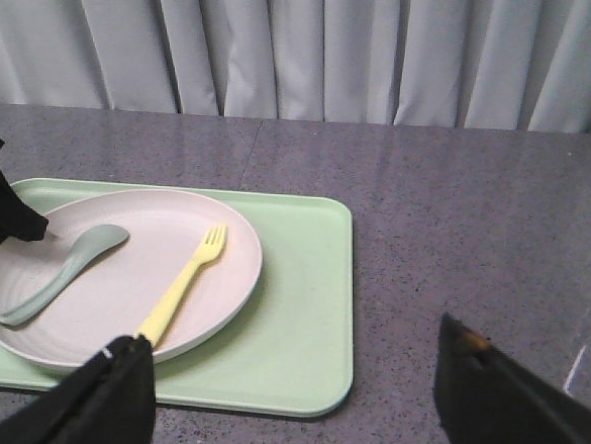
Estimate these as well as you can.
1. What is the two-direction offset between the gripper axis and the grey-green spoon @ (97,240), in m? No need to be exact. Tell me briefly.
Shift 0.18 m to the left and 0.10 m down.
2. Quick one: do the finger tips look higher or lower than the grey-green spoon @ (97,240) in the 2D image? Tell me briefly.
In the 2D image, the finger tips appear lower than the grey-green spoon @ (97,240).
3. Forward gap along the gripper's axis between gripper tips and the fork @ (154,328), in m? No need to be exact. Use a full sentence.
In the pointing direction, the distance still to close between the jaws and the fork @ (154,328) is 0.23 m.
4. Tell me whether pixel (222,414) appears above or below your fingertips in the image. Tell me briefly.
In the image, pixel (222,414) is below the fingertips.
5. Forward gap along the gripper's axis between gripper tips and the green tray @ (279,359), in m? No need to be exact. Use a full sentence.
In the pointing direction, the distance still to close between the jaws and the green tray @ (279,359) is 0.22 m.
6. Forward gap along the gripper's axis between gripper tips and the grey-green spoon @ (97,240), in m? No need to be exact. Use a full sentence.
In the pointing direction, the distance still to close between the jaws and the grey-green spoon @ (97,240) is 0.33 m.
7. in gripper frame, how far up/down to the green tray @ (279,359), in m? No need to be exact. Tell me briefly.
It's 0.15 m down.
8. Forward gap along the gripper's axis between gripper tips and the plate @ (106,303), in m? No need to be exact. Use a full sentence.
In the pointing direction, the distance still to close between the jaws and the plate @ (106,303) is 0.27 m.
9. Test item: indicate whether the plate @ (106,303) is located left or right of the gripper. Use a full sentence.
Relative to the end effector, the plate @ (106,303) falls on the left.
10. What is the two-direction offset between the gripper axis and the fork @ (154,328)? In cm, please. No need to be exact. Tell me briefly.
You'd move 10 cm to the left and 13 cm down.
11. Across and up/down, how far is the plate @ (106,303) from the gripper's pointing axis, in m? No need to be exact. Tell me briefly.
Move 0.15 m to the left and 0.13 m down.
